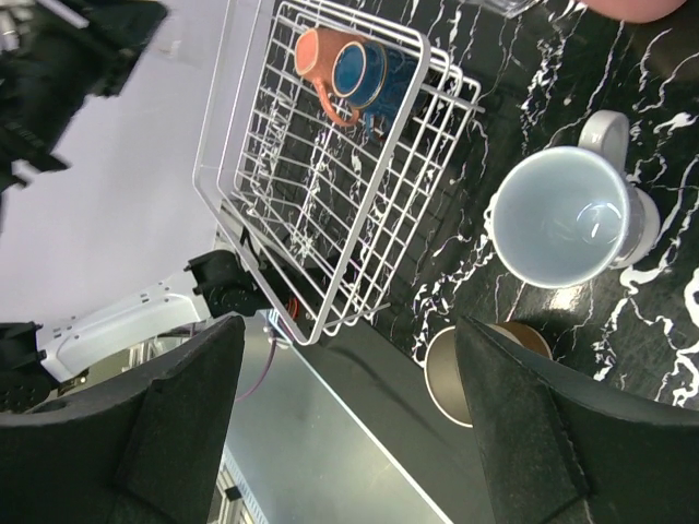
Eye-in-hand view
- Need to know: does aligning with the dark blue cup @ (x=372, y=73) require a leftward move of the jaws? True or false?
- False.
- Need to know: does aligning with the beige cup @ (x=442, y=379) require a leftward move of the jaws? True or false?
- False.
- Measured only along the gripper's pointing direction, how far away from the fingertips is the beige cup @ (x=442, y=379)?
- Roughly 80 mm.
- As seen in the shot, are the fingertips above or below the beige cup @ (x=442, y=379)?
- In the shot, the fingertips are above the beige cup @ (x=442, y=379).
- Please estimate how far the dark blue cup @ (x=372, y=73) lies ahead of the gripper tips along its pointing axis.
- Estimated 297 mm.
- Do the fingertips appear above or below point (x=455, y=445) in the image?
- In the image, the fingertips are above point (x=455, y=445).
